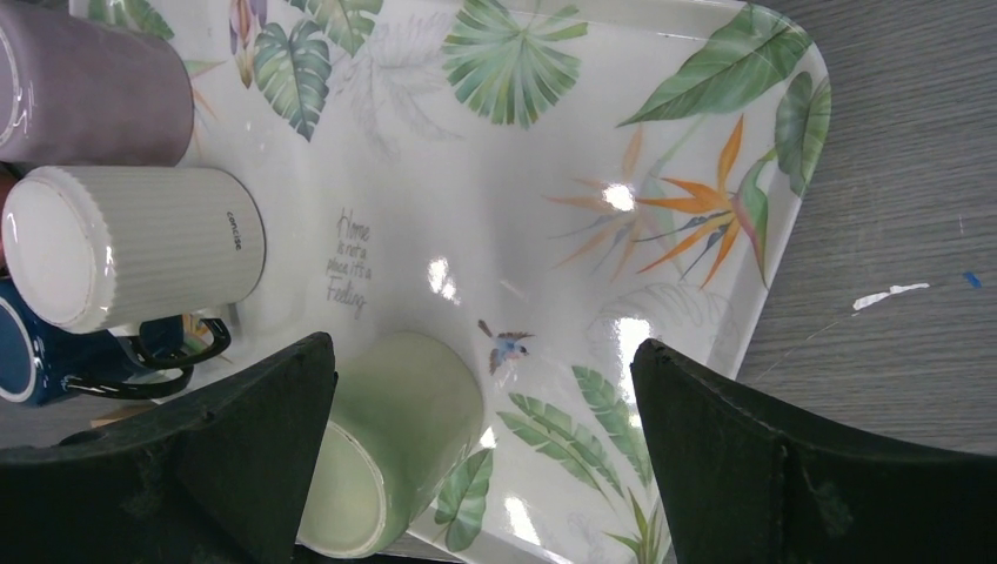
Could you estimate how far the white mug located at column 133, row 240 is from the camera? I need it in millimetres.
245 millimetres
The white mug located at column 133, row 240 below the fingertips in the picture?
no
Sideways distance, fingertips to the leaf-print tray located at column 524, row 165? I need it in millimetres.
right: 20 millimetres
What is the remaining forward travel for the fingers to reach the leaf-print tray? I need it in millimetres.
127 millimetres
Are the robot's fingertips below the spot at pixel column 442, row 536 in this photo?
no
